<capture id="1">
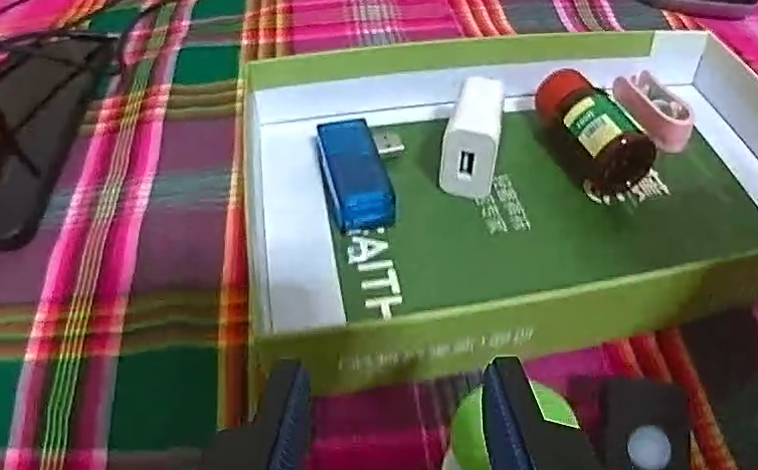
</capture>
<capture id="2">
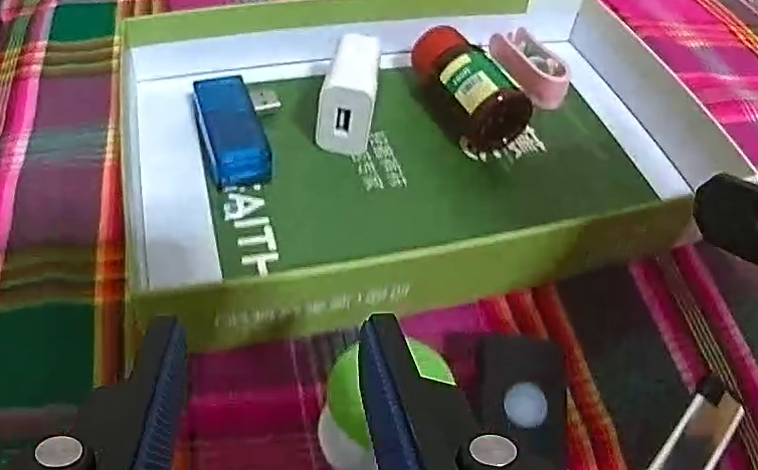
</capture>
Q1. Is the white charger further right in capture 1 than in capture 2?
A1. yes

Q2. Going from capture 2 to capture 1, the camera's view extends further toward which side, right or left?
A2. left

